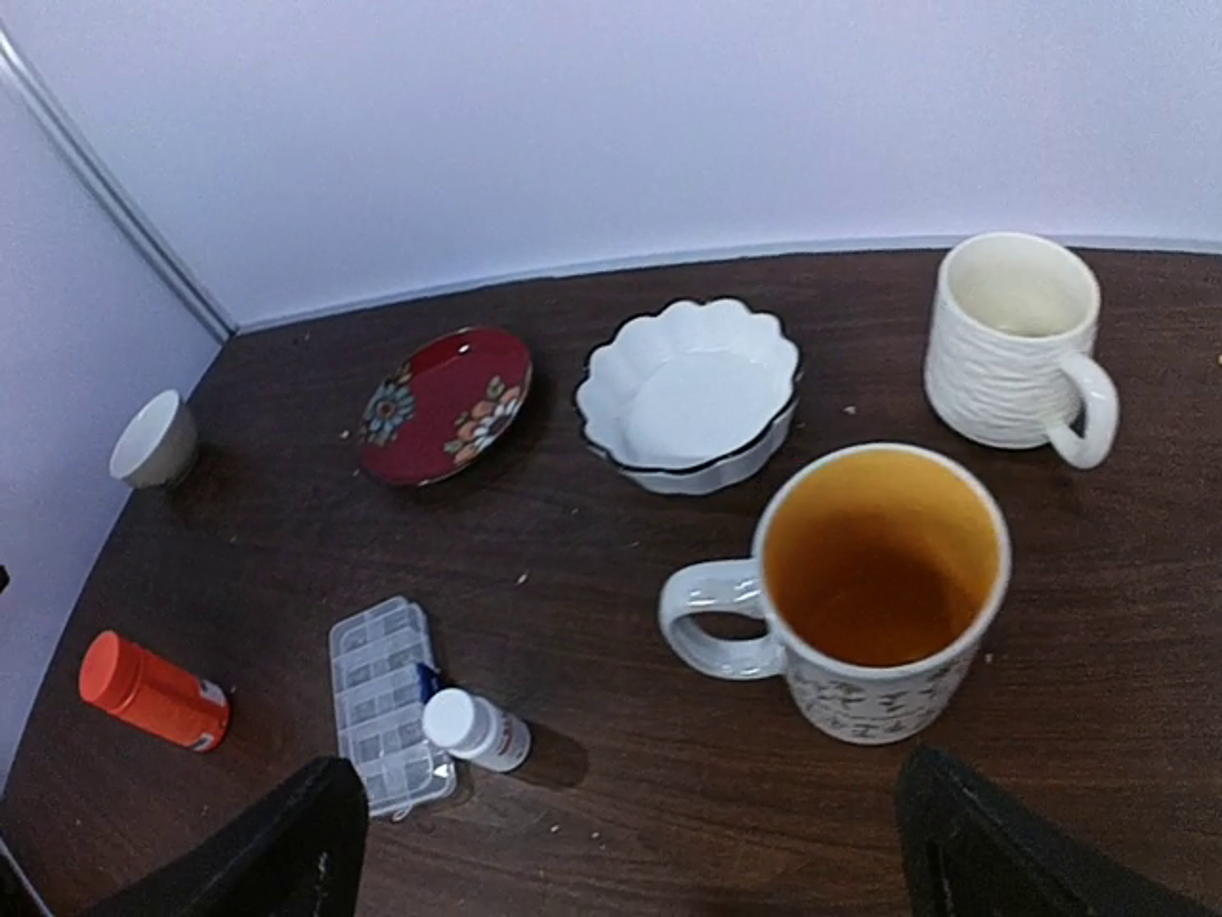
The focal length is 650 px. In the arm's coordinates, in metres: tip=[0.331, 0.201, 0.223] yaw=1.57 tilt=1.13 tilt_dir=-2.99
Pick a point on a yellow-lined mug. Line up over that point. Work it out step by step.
Yellow-lined mug: at (875, 572)
Spot straight below the gripper: (776, 860)
Gap right in the picture ~ 0.064 m
Gap up in the picture ~ 0.122 m
Picture right, in the arm's axes = (cos(yaw), sin(yaw)) = (cos(1.57), sin(1.57)) = (0.001, 1.000)
Picture up, in the arm's axes = (-sin(yaw), cos(yaw)) = (-1.000, 0.001)
Move = gap right * picture right + gap up * picture up = 0.064 * (0.001, 1.000) + 0.122 * (-1.000, 0.001) = (-0.122, 0.064) m
New position = tip + move = (0.331, 0.201) + (-0.122, 0.064) = (0.209, 0.265) m
Distance to move = sqrt((-0.122)**2 + 0.064**2) = 0.138 m
Lined up to begin with (within 0.02 m)? 0.138 >= 0.02, so no
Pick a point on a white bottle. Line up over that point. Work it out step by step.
White bottle: at (464, 725)
Spot straight below the gripper: (776, 860)
Gap right in the picture ~ -0.129 m
Gap up in the picture ~ 0.063 m
Picture right, in the arm's axes = (cos(yaw), sin(yaw)) = (cos(1.57), sin(1.57)) = (0.001, 1.000)
Picture up, in the arm's axes = (-sin(yaw), cos(yaw)) = (-1.000, 0.001)
Move = gap right * picture right + gap up * picture up = -0.129 * (0.001, 1.000) + 0.063 * (-1.000, 0.001) = (-0.063, -0.129) m
New position = tip + move = (0.331, 0.201) + (-0.063, -0.129) = (0.268, 0.072) m
Distance to move = sqrt((-0.063)**2 + (-0.129)**2) = 0.144 m
Lined up to begin with (within 0.02 m)? 0.144 >= 0.02, so no
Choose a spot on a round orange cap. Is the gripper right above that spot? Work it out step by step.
Round orange cap: at (111, 660)
Spot straight below the gripper: (776, 860)
Gap right in the picture ~ -0.379 m
Gap up in the picture ~ 0.081 m
Picture right, in the arm's axes = (cos(yaw), sin(yaw)) = (cos(1.57), sin(1.57)) = (0.001, 1.000)
Picture up, in the arm's axes = (-sin(yaw), cos(yaw)) = (-1.000, 0.001)
Move = gap right * picture right + gap up * picture up = -0.379 * (0.001, 1.000) + 0.081 * (-1.000, 0.001) = (-0.081, -0.379) m
New position = tip + move = (0.331, 0.201) + (-0.081, -0.379) = (0.250, -0.178) m
Distance to move = sqrt((-0.081)**2 + (-0.379)**2) = 0.388 m
Lined up (within 0.02 m)? 0.388 >= 0.02, so no
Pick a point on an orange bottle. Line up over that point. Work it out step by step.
Orange bottle: at (142, 688)
Spot straight below the gripper: (776, 860)
Gap right in the picture ~ -0.371 m
Gap up in the picture ~ 0.072 m
Picture right, in the arm's axes = (cos(yaw), sin(yaw)) = (cos(1.57), sin(1.57)) = (0.001, 1.000)
Picture up, in the arm's axes = (-sin(yaw), cos(yaw)) = (-1.000, 0.001)
Move = gap right * picture right + gap up * picture up = -0.371 * (0.001, 1.000) + 0.072 * (-1.000, 0.001) = (-0.072, -0.371) m
New position = tip + move = (0.331, 0.201) + (-0.072, -0.371) = (0.259, -0.170) m
Distance to move = sqrt((-0.072)**2 + (-0.371)**2) = 0.378 m
Lined up to begin with (within 0.02 m)? 0.378 >= 0.02, so no
